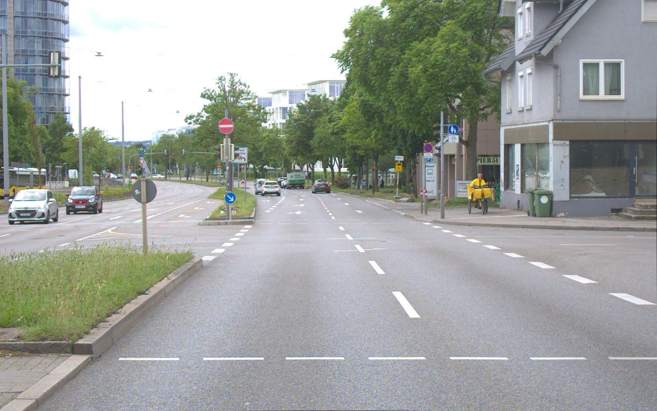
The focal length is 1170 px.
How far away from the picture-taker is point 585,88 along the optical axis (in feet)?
143

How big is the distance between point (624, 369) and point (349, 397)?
2.63 meters

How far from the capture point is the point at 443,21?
198 feet

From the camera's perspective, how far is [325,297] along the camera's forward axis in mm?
15253

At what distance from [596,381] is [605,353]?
1497 mm

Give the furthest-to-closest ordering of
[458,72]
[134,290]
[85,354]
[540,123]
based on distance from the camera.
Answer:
[458,72], [540,123], [134,290], [85,354]

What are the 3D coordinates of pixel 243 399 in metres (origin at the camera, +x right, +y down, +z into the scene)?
(-0.59, 1.41, 8.37)

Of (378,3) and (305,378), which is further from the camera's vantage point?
(378,3)

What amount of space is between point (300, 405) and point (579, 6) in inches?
1599

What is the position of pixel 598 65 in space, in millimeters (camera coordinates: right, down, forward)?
(10182, -5038, 43884)

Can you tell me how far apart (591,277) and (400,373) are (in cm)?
1019

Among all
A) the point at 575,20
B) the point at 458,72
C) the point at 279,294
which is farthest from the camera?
the point at 458,72

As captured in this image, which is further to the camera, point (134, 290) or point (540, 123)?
point (540, 123)

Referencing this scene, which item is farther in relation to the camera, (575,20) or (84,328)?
(575,20)

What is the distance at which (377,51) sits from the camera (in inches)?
2421

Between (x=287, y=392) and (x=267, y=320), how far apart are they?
4.22 m

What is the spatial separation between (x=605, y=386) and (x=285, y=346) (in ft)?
10.3

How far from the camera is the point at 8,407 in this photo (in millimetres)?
7679

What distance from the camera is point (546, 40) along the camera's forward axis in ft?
150

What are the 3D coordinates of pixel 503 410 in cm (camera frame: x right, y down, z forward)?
(119, 139, 785)

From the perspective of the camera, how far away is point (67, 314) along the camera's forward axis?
1054 centimetres

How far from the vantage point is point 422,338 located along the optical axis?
448 inches

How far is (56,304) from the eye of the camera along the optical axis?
11.2 metres
